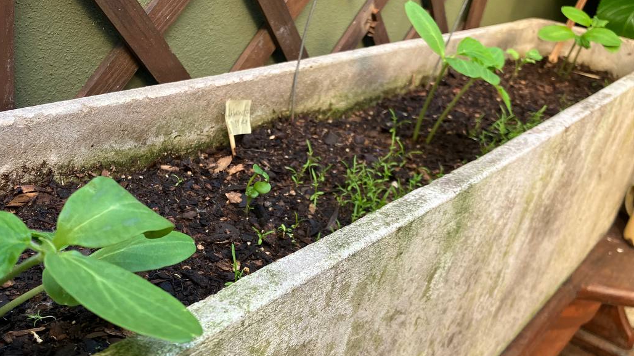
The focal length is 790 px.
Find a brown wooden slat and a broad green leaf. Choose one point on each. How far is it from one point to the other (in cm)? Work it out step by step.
Brown wooden slat: at (292, 2), depth ≈ 68.8 cm
Broad green leaf: at (122, 297), depth ≈ 32.3 cm
Offset in the image plane ≈ 22.4 cm
Depth offset = 68.8 − 32.3 = 36.5 cm
Distance = √(offset in the image plane² + depth offset²) = √(22.4² + 36.5²) = 42.8 cm
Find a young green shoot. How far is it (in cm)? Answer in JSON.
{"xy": [76, 270], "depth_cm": 32.7}
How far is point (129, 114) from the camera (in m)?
0.527
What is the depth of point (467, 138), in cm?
68.1
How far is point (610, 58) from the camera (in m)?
0.888
